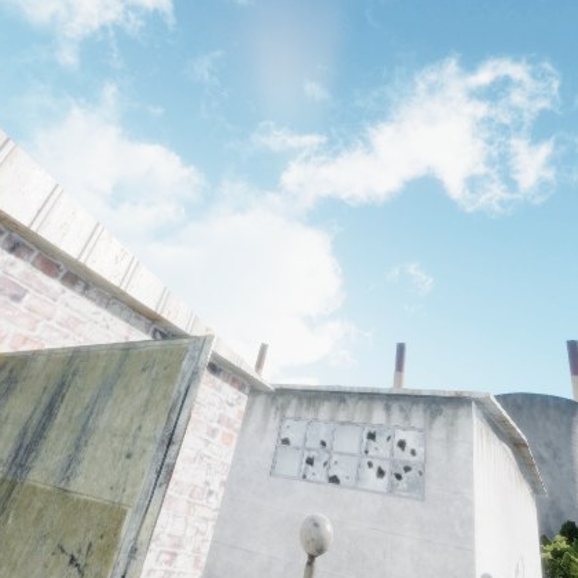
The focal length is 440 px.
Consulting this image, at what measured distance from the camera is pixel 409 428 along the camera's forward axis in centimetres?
1512

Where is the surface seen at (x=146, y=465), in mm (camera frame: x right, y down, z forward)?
(-601, 734, 1965)

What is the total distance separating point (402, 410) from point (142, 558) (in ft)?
48.3

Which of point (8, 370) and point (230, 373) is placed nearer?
point (8, 370)

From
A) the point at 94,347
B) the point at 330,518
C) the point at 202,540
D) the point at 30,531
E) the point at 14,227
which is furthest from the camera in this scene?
the point at 330,518

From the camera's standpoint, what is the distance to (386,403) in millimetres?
15870

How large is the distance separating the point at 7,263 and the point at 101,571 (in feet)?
10.1

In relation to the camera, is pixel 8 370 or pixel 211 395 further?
pixel 211 395

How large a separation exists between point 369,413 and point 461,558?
474 centimetres

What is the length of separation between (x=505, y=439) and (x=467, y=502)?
7426mm

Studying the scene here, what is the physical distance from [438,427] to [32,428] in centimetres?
1396

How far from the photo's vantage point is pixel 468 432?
46.3 feet

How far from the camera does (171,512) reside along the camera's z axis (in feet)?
17.7

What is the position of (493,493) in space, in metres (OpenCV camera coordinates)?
(6.96, 6.84, 15.76)

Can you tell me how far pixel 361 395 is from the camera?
1649 centimetres

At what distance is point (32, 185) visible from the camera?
389 centimetres

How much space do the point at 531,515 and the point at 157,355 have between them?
91.0ft

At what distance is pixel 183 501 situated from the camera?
18.3 feet

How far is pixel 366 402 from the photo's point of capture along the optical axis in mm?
16253

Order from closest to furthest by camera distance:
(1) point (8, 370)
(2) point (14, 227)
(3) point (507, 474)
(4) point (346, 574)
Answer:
(1) point (8, 370), (2) point (14, 227), (4) point (346, 574), (3) point (507, 474)

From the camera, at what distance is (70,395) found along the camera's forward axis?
103 inches

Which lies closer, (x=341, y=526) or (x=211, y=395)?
(x=211, y=395)

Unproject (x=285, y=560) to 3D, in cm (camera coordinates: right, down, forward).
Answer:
(-10, 855, 1512)
